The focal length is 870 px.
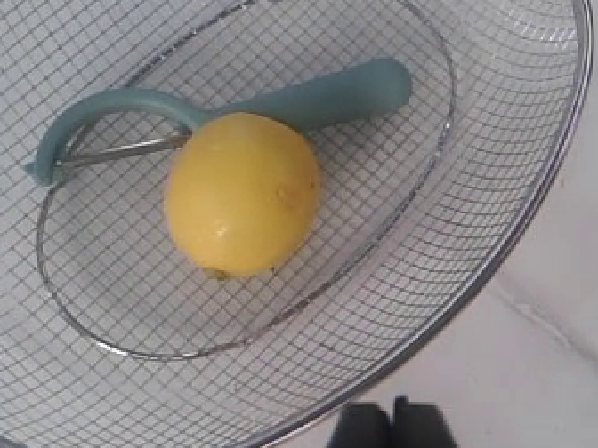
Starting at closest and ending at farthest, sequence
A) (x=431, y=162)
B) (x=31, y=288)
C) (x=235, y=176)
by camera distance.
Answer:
(x=235, y=176)
(x=31, y=288)
(x=431, y=162)

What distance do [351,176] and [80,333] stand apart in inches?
5.06

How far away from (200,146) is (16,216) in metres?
0.09

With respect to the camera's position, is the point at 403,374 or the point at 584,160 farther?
the point at 584,160

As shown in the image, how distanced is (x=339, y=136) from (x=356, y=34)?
5.0cm

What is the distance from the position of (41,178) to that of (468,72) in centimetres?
18.9

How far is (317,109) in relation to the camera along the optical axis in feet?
1.22

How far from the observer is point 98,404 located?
33.4 cm

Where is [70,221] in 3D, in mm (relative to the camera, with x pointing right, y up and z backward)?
(-92, 1, -365)

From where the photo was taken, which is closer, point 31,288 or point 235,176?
point 235,176

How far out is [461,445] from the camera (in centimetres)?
35.3

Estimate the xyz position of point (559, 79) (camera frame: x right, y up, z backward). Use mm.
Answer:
(108, 60, -355)

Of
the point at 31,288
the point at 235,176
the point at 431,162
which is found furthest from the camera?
the point at 431,162

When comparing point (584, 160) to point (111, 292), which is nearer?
point (111, 292)

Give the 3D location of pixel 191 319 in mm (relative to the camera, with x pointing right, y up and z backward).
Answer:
(-43, -38, -356)

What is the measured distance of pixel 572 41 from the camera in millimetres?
355

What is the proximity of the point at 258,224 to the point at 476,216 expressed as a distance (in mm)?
96

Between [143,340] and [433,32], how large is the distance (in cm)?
18.8

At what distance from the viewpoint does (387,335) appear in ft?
1.16

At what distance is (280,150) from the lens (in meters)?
0.33

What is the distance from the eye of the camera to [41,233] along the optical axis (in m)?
0.36

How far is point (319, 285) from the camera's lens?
1.201 ft

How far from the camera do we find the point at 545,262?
1.250 ft
